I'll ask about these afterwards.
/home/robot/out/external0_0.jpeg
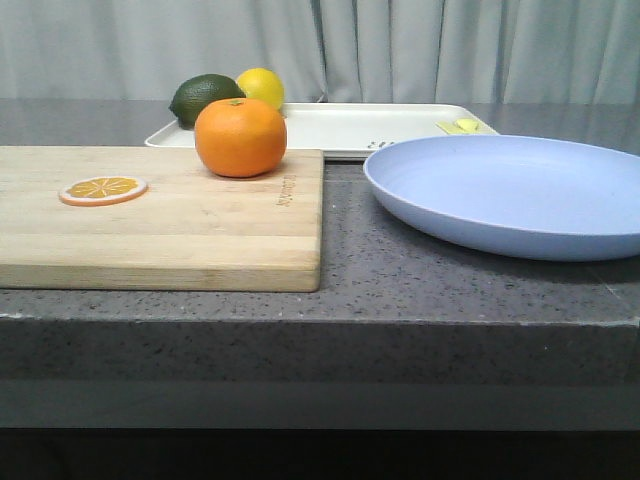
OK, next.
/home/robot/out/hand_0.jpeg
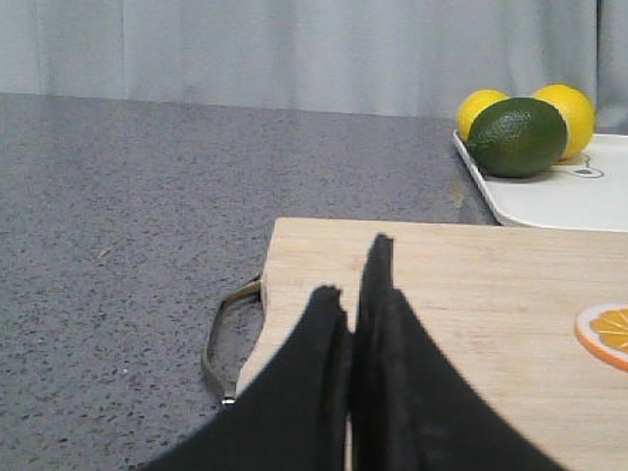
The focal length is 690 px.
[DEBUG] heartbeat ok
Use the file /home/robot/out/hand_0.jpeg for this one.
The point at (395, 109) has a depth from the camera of 0.770 m.
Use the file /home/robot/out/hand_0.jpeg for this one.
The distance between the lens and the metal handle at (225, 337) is 0.325 m.
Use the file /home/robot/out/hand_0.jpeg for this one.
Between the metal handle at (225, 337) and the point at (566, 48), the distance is 0.570 m.
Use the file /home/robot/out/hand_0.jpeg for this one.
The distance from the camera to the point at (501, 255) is 0.381 m.
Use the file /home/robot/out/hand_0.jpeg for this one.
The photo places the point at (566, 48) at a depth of 0.729 m.
